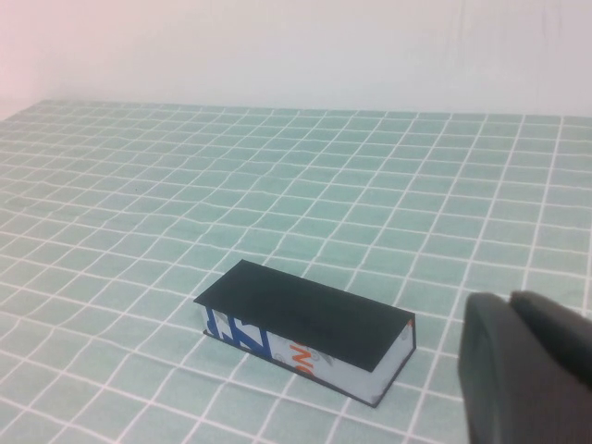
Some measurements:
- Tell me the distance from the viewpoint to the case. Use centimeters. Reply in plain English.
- It's 42.3 cm away.
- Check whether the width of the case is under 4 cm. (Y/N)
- N.
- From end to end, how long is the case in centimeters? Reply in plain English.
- Approximately 17.3 cm.
